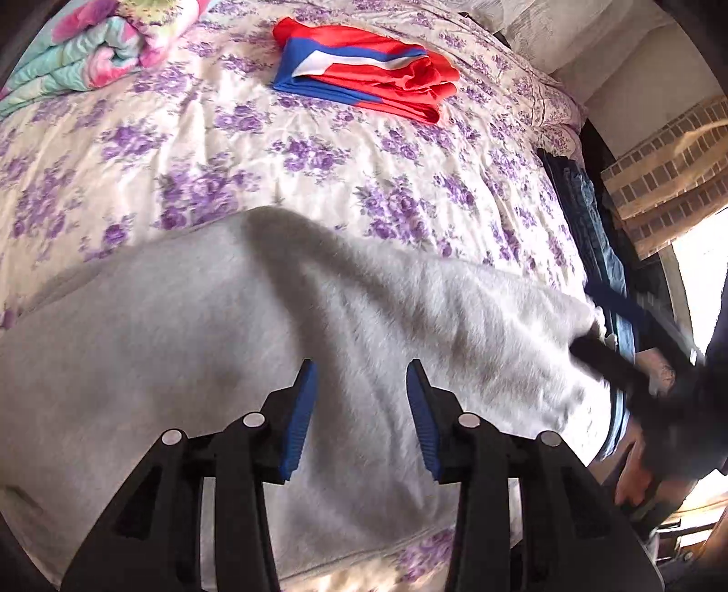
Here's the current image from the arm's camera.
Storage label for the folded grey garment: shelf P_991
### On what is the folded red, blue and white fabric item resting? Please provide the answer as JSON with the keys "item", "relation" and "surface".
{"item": "folded red, blue and white fabric", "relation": "on", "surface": "floral-patterned sheet"}

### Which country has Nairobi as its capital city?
Nairobi is the capital city of Kenya.

### Estimate how far the point at (488, 229) lies from the floral bedspread at (346, 182) in the physical scene. Tell me briefly.
roughly 165 millimeters

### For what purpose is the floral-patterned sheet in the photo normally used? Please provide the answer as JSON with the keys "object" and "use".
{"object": "floral-patterned sheet", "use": "covering a bed"}

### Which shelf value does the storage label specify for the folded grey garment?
Shelf P_991

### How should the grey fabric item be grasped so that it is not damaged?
Gently, without snagging the fabric

